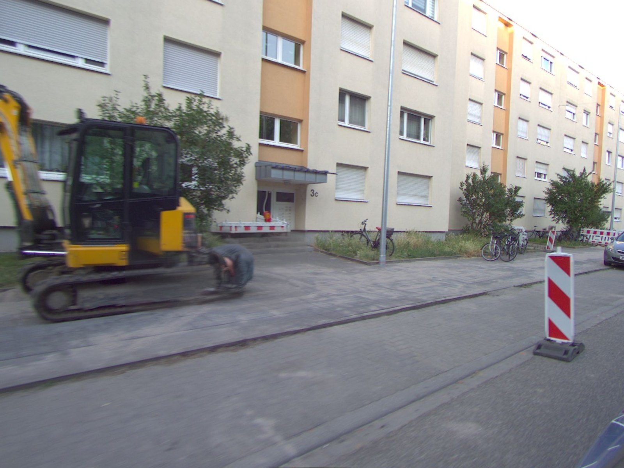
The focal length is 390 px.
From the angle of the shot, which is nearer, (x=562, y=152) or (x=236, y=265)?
(x=236, y=265)

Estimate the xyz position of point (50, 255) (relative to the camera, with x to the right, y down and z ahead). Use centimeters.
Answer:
(-372, 30, 554)

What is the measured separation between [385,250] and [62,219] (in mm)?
8680

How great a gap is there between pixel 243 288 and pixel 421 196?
1364 centimetres

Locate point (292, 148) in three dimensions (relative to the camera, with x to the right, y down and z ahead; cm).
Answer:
(-70, -297, 1396)

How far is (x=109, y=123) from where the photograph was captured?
5.19 m

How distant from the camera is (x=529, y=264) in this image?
523 inches

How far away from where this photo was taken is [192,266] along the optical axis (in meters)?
6.09

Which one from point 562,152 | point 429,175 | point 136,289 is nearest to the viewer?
point 136,289

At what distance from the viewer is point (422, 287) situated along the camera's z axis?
8300mm

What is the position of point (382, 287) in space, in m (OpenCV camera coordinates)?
(1.48, 1.08, 8.13)

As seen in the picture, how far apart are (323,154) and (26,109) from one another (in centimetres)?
985

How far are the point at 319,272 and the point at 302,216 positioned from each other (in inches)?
185

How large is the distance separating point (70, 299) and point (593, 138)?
43.6 m

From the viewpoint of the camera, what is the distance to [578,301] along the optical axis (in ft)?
26.1

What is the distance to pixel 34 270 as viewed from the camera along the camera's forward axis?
5.99 metres

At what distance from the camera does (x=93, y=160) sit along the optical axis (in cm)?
511

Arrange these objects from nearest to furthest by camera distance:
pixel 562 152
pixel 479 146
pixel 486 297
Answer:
pixel 486 297, pixel 479 146, pixel 562 152

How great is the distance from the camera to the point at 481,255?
15.8 metres

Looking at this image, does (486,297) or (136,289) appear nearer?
(136,289)

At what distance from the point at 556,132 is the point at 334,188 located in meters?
26.1

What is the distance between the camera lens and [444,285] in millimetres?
8632

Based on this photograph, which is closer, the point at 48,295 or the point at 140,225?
the point at 48,295
